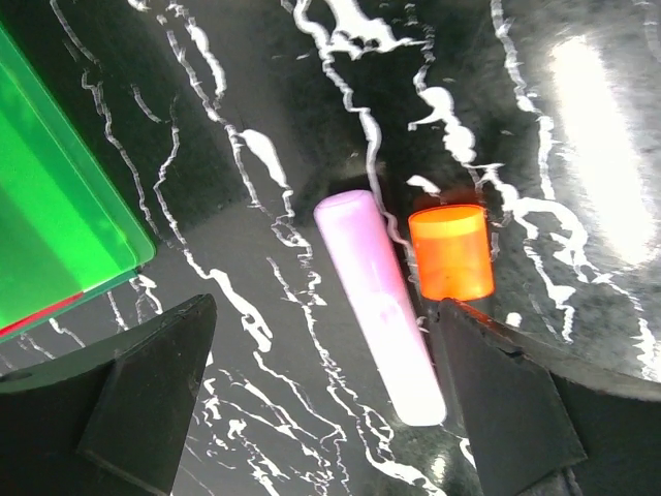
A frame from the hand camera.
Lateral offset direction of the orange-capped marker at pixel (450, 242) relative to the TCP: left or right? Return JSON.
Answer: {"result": "right"}
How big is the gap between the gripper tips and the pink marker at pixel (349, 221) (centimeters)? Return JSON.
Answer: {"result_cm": 3.1}
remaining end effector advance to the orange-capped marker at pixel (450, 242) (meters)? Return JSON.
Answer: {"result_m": 0.013}
